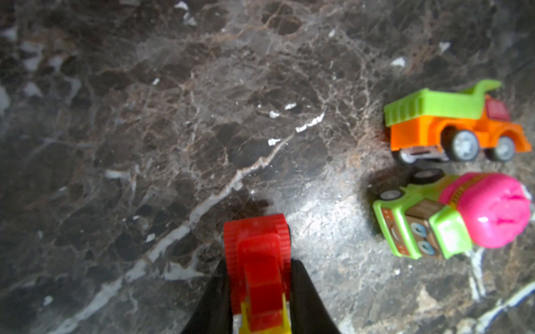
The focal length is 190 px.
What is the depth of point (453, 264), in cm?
11.5
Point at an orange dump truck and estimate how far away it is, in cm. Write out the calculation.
Location: (443, 125)
Edges: (451, 92), (462, 160)
Span in pixels = √((462 − 451)² + (160 − 92)²) = 69 px
True span ≈ 2.8 cm
Depth = focal length × true span / span in pixels = 190 × 2.8 / 69 = 7.7 cm
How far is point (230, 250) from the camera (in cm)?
7.7
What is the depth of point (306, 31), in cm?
9.6
